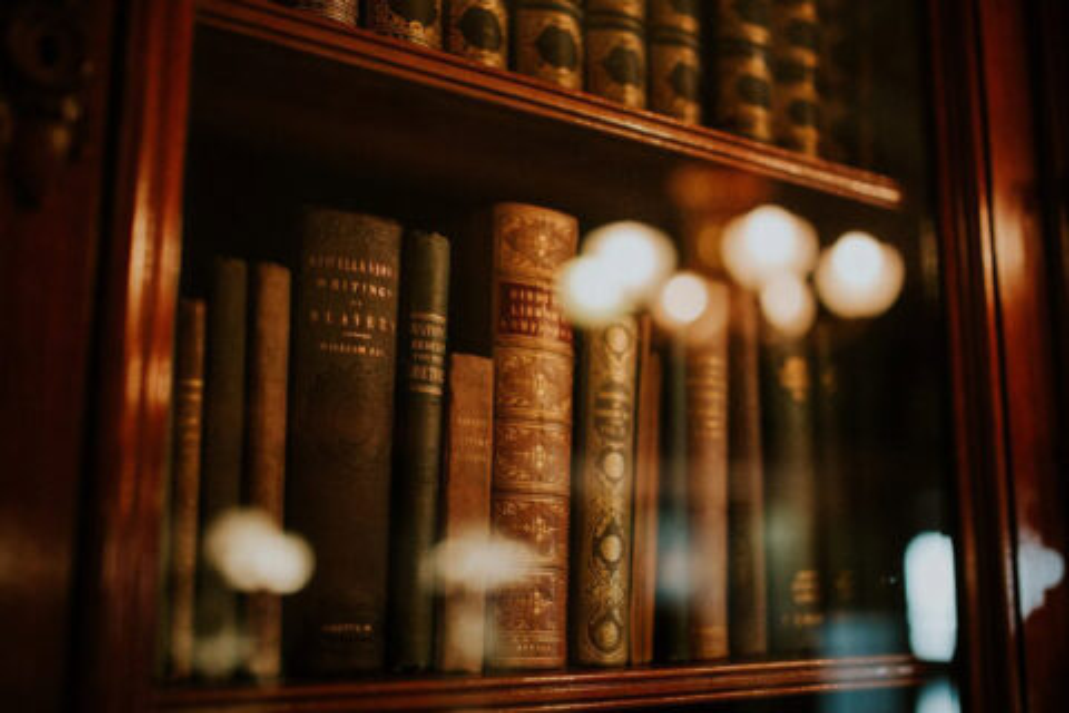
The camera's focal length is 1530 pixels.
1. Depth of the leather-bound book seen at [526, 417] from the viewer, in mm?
It's roughly 786 millimeters from the lens.
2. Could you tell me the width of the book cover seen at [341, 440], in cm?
Somewhere near 4.7 centimeters.
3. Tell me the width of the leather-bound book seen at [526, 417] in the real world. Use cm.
3.9 centimeters wide.
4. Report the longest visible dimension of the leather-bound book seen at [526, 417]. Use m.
It's 0.240 meters long.
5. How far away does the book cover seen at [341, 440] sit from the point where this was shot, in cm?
I'd say 73.3 centimeters.
